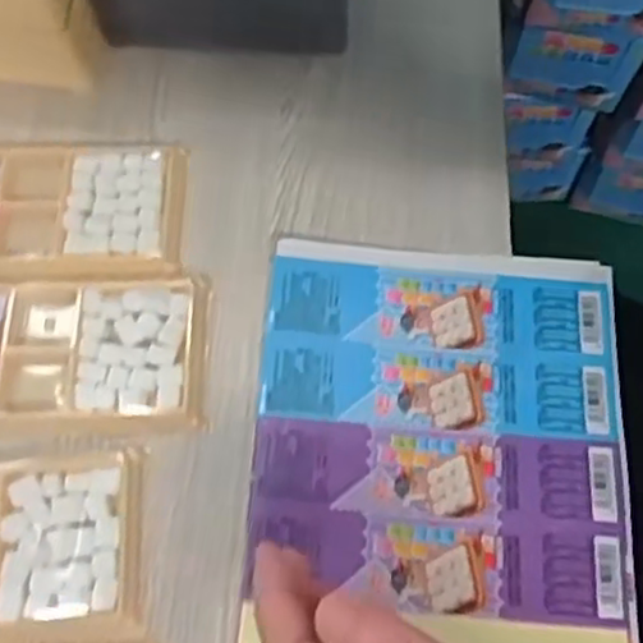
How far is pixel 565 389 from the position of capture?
16.86 inches

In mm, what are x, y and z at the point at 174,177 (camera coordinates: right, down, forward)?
(-79, -79, 459)

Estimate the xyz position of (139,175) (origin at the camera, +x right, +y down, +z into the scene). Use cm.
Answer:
(-9.8, -8.0, 45.9)

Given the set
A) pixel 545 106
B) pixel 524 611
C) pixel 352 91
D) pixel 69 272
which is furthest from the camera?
pixel 545 106

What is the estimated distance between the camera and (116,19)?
0.463 metres

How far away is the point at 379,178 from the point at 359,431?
0.464 ft

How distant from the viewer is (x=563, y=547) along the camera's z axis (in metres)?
0.403

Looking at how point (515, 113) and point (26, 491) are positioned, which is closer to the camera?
point (26, 491)

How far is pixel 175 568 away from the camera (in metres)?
0.399

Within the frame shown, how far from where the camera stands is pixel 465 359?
432mm

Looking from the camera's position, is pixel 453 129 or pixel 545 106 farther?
pixel 545 106

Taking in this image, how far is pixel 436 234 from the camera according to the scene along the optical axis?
0.453m

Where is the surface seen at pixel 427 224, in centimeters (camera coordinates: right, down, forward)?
(5.7, -5.3, 45.4)

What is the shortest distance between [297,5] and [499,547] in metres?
0.289

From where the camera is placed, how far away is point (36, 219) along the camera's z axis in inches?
17.88

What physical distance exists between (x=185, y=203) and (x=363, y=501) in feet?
0.594

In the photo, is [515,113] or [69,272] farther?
[515,113]

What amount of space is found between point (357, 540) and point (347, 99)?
0.243m

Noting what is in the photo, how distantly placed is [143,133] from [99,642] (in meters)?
0.260

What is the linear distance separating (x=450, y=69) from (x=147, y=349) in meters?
0.237

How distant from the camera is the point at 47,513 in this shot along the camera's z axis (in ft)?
1.329

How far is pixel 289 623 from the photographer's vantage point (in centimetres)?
29.2

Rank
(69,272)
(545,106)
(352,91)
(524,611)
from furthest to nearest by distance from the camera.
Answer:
1. (545,106)
2. (352,91)
3. (69,272)
4. (524,611)
